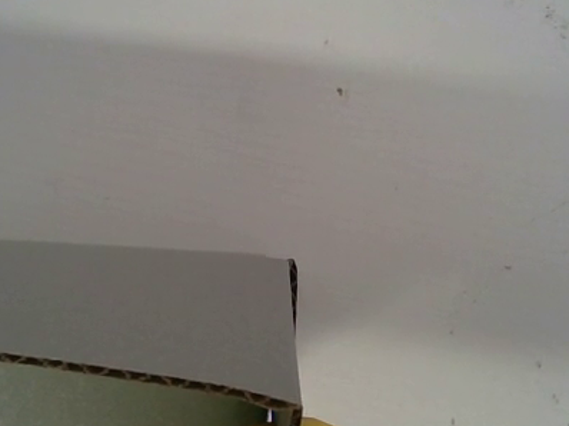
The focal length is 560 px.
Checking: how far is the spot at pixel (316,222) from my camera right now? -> Roughly 20.2 centimetres.
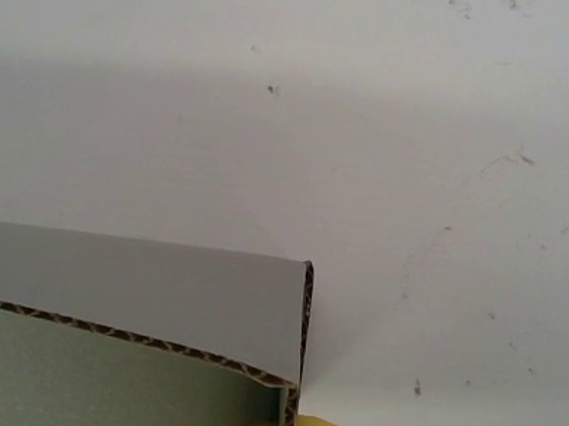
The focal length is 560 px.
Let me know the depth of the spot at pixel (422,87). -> Approximately 22.4 centimetres.
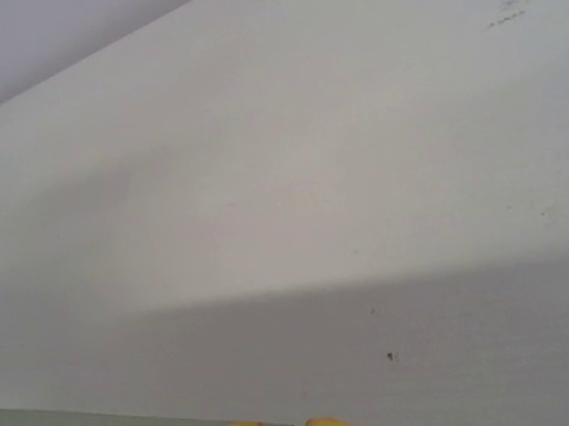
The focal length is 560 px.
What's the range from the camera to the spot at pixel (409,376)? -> It's 19.6 centimetres away.
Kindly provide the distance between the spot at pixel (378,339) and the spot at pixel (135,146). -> It's about 25.0 centimetres.
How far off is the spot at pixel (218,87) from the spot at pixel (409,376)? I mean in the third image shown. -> I'd say 24.3 centimetres.
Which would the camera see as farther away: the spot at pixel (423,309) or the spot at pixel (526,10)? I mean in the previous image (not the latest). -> The spot at pixel (526,10), it's more distant.
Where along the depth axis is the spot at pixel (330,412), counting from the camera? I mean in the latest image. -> I'd estimate 20.4 centimetres.
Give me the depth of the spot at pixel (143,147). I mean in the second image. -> The depth is 22.0 centimetres.
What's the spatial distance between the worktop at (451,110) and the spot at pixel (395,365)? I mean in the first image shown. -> Around 9.5 centimetres.
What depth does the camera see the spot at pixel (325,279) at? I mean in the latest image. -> Maybe 24.0 centimetres.
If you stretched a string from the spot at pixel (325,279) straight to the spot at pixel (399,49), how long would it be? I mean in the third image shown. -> approx 13.2 centimetres
